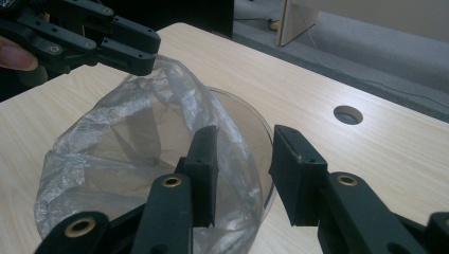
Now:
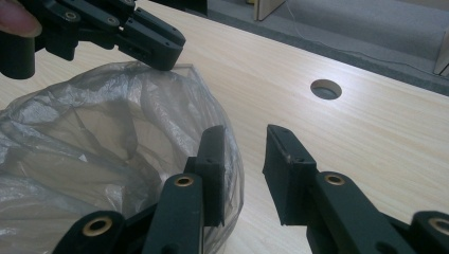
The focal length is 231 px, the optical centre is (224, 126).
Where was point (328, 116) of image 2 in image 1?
[350, 140]
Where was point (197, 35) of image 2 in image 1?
[228, 56]
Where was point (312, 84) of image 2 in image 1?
[335, 109]
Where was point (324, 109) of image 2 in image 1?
[346, 133]
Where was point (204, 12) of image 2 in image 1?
[229, 35]
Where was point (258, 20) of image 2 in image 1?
[280, 46]
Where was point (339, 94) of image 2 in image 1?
[360, 120]
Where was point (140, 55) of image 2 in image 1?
moved
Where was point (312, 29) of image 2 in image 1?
[333, 57]
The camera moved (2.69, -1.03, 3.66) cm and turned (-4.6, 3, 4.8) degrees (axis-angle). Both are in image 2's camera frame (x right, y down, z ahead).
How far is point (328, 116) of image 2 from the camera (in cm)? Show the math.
In image 1: (350, 140)
Lens distortion: small
Corrected for the turn = (350, 140) rotated by (4.6, -3, -4.8) degrees = (335, 112)
Shift in x = 335 - 328 = 7 px, too small to triangulate
Depth ≈ 34.8 cm
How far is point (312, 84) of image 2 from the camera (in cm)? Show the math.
In image 1: (335, 109)
Lens distortion: small
Corrected for the turn = (335, 109) rotated by (4.6, -3, -4.8) degrees = (319, 82)
Shift in x = 319 - 312 = 7 px, too small to triangulate
Depth ≈ 39.8 cm
